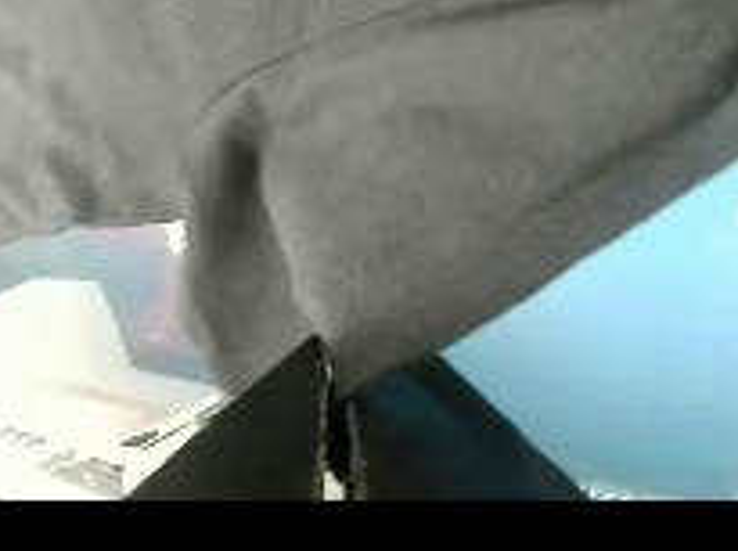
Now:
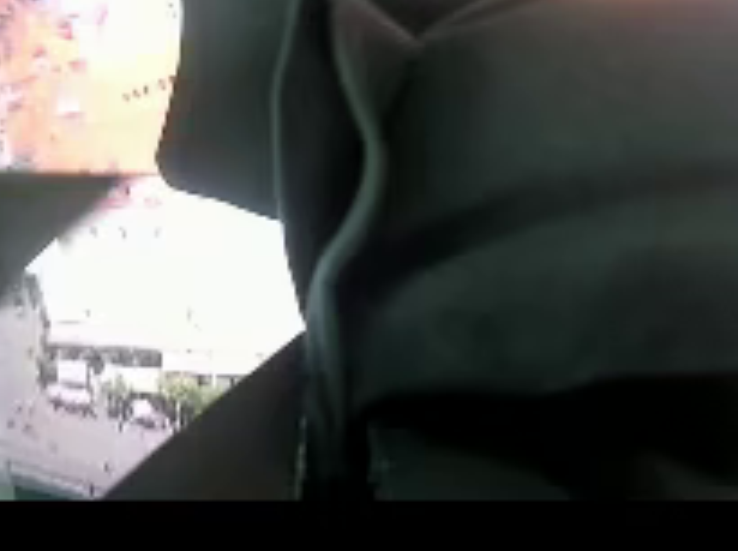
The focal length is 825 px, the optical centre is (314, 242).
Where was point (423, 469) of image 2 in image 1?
on the gripper
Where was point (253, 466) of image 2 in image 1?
on the gripper
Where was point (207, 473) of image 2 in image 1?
on the gripper
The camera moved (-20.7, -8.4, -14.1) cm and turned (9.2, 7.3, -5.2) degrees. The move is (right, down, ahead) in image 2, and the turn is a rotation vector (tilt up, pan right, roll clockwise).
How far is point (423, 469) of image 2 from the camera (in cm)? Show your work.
Match in image 1: it moves with the camera, so can't triangulate
Estimated depth ≈ 10.7 cm
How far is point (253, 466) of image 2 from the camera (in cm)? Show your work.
Match in image 1: it moves with the camera, so can't triangulate
Estimated depth ≈ 10.7 cm
